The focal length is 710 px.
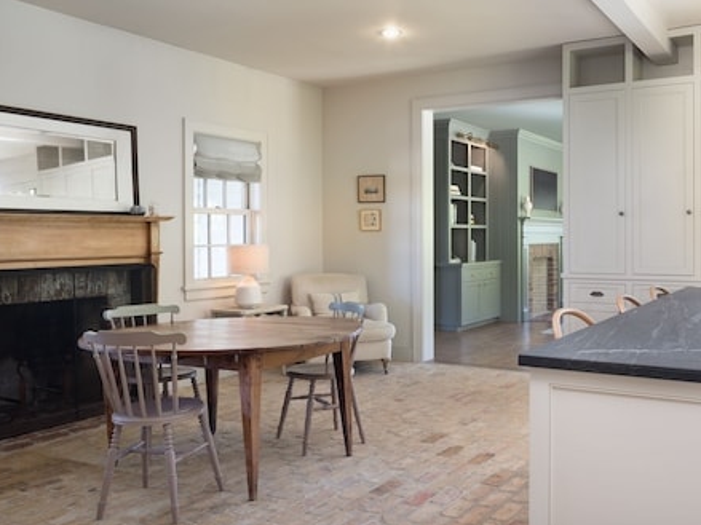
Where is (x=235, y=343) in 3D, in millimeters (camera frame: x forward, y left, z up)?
(3276, 527, -372)

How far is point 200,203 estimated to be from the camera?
5.88 metres

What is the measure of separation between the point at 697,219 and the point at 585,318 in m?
2.93

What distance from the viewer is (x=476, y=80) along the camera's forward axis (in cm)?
631

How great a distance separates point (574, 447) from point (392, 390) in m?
3.82

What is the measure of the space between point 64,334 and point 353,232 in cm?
317

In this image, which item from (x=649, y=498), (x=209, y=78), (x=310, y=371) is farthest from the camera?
(x=209, y=78)

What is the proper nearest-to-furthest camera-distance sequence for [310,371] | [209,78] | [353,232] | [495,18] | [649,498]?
1. [649,498]
2. [310,371]
3. [495,18]
4. [209,78]
5. [353,232]

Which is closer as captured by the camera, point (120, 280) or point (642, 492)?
point (642, 492)

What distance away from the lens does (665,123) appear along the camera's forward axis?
5.16 m

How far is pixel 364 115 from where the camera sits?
695cm

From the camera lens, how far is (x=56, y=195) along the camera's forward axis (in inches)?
183

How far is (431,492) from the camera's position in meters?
3.27

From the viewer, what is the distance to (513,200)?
9.72 metres

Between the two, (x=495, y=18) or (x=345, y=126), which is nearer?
(x=495, y=18)

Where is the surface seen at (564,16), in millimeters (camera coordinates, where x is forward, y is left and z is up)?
(4718, -1455, 1672)

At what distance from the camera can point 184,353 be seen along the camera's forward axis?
10.3ft

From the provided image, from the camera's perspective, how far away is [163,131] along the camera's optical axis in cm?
546

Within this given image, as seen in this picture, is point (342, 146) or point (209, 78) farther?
point (342, 146)

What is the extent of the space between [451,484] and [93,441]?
212 cm

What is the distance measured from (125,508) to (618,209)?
4.03 metres

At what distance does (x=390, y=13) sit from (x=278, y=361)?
261cm

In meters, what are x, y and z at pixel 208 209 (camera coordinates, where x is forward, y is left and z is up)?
(5.94, 1.19, 0.44)
